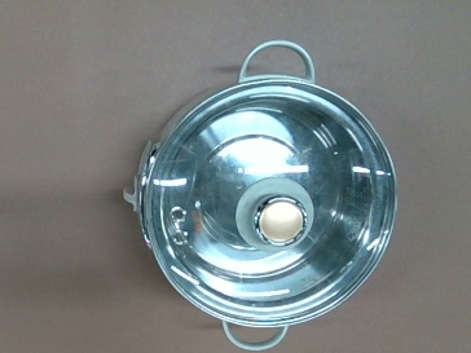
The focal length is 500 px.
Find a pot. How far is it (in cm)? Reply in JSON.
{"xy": [271, 219], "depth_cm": 43.3}
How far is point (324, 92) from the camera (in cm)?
45.7
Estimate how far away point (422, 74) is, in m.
0.576
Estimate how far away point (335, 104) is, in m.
0.465
